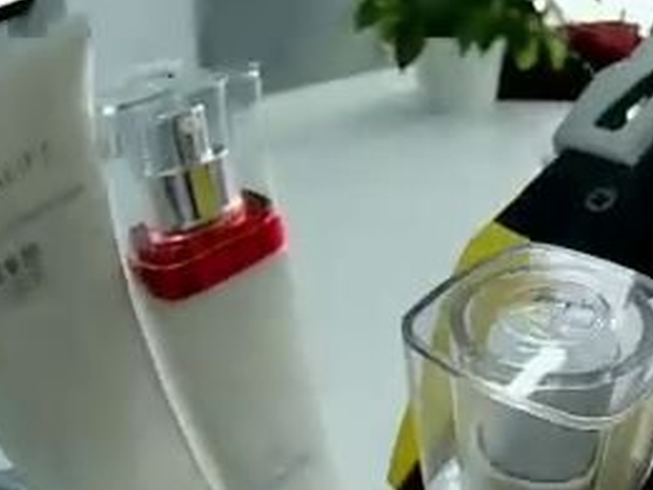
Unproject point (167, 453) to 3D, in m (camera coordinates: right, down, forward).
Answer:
(-0.045, 0.051, 0.131)

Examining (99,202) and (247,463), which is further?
(247,463)

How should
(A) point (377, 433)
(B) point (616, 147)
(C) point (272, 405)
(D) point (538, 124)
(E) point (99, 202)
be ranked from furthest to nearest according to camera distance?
(D) point (538, 124) > (A) point (377, 433) > (C) point (272, 405) > (E) point (99, 202) > (B) point (616, 147)

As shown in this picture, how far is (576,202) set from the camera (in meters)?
0.087

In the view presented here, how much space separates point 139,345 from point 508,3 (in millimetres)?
777

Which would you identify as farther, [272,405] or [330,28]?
[330,28]

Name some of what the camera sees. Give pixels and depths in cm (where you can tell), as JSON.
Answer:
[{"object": "white tube", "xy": [48, 335], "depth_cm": 10.5}, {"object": "red-collared pump bottle", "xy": [219, 322], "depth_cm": 12.7}, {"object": "clear-capped bottle", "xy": [531, 448]}]

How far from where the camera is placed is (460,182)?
51.8 cm

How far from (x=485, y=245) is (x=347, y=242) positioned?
328 millimetres

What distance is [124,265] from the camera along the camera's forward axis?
0.409 ft

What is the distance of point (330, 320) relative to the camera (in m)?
0.322

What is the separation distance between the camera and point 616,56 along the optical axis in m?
1.054

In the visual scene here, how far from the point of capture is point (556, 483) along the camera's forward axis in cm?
5.2

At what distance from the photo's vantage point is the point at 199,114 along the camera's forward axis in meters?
0.122

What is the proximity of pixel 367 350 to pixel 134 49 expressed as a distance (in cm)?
261.9

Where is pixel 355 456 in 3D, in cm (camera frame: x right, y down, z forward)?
(1.0, 9.0, 21.9)

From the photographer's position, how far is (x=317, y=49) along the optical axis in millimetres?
2742

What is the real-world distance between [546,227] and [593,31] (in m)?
1.226
